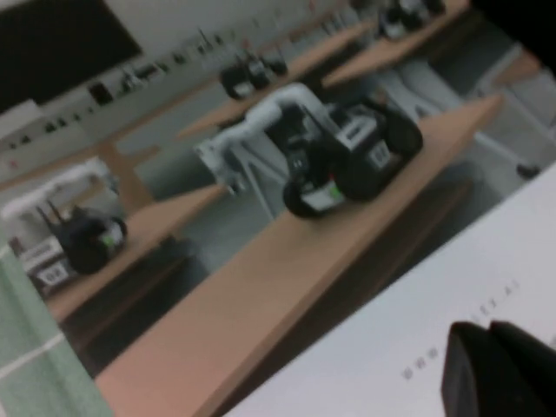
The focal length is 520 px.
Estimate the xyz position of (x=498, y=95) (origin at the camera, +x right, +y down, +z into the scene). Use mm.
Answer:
(96, -51, 224)

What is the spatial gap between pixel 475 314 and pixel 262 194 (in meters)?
0.087

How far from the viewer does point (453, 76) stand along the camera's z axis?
227 mm

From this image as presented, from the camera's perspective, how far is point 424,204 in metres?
0.200

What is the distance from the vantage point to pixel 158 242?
0.190 meters

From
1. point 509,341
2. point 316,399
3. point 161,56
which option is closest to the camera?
point 509,341

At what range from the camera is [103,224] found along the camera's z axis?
0.630ft

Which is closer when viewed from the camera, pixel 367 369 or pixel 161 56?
pixel 367 369

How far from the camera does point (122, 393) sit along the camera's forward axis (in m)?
0.172

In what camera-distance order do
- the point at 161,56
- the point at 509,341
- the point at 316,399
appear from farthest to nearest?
the point at 161,56, the point at 316,399, the point at 509,341

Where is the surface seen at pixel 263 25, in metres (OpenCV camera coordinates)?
(-0.003, -0.084, 0.234)

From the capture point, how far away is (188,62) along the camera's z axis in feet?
0.734

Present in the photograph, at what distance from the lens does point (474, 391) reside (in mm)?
85

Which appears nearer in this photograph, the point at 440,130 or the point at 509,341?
the point at 509,341

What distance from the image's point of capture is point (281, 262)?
18.8 cm

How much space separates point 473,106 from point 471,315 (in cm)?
9.0

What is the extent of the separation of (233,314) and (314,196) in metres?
0.054

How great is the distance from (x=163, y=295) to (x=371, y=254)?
75mm

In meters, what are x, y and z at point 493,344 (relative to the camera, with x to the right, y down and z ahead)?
(0.042, 0.025, 0.100)

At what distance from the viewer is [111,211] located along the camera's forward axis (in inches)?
7.64

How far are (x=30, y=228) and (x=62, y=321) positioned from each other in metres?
0.036

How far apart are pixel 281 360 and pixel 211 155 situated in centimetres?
8.2

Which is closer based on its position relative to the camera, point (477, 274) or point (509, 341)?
point (509, 341)
